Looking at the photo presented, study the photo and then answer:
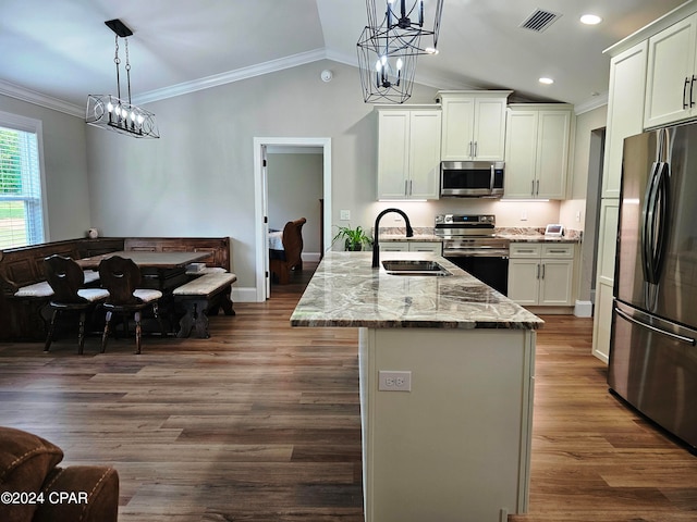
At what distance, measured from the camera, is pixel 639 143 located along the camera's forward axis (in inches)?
108

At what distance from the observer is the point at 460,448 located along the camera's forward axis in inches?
67.9

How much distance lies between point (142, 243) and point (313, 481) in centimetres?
473

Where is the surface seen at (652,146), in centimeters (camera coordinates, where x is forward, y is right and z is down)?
(262, 179, -67)

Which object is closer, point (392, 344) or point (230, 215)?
point (392, 344)

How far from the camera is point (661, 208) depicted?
2510mm

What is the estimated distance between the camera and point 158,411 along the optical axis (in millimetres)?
2834

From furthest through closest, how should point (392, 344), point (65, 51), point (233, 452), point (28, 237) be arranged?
point (28, 237), point (65, 51), point (233, 452), point (392, 344)

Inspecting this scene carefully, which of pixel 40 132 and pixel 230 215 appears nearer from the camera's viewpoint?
pixel 40 132

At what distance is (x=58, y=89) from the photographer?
4.77m

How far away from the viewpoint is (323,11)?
432 cm

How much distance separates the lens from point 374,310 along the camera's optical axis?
1768 millimetres

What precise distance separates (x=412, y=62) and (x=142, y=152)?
11.9 ft

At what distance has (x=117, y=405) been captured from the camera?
2.93m

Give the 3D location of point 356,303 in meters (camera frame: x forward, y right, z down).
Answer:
(1.87, 0.03, 0.18)

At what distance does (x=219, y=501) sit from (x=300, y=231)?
6.33 metres

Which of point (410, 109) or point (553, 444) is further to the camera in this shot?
point (410, 109)

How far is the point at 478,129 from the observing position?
5.30 metres

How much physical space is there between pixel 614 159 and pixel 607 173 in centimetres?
14

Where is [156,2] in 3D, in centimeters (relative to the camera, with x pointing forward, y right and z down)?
(352, -152, -204)

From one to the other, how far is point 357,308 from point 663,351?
1944mm

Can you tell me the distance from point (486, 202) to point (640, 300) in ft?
10.4

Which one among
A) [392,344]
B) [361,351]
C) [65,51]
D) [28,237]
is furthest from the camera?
[28,237]
